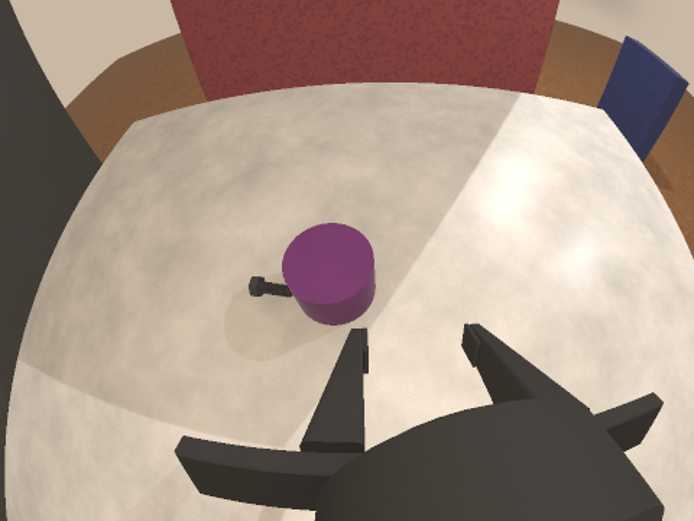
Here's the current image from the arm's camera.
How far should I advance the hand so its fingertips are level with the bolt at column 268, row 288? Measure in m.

0.077 m

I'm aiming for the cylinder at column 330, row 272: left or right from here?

left

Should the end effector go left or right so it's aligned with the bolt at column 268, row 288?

left

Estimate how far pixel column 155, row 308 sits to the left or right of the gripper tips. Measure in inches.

left 6.9 in

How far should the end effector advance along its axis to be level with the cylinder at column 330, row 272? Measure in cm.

5.6 cm

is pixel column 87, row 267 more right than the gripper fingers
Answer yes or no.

no

